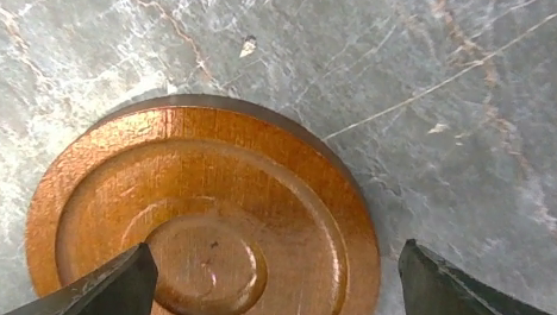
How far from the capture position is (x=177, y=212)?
0.16 meters

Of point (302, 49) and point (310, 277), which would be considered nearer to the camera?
point (302, 49)

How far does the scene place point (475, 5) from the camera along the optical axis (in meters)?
0.13

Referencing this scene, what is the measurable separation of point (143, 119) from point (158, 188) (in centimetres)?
2.2

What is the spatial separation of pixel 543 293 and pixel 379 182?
69mm

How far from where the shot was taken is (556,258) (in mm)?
160

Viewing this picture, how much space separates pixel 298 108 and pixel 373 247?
0.160ft

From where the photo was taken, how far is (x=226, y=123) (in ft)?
0.47

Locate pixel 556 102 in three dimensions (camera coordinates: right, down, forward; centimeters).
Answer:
(7.7, -1.5, 14.2)

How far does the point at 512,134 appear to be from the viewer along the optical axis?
0.15 metres

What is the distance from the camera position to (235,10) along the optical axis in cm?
13.8

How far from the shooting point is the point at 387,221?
159mm

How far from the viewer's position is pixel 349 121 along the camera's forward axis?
0.484 ft

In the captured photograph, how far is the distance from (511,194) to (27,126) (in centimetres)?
14.5

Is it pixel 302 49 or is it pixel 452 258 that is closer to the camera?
pixel 302 49

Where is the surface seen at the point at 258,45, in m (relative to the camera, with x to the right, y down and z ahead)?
(-0.005, -0.030, 0.141)

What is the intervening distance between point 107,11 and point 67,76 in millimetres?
23

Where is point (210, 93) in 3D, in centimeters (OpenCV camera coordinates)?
(-1.9, -1.8, 14.7)

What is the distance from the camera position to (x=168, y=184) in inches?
6.03

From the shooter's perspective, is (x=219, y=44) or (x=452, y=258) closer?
(x=219, y=44)

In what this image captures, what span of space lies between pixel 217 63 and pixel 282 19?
21mm
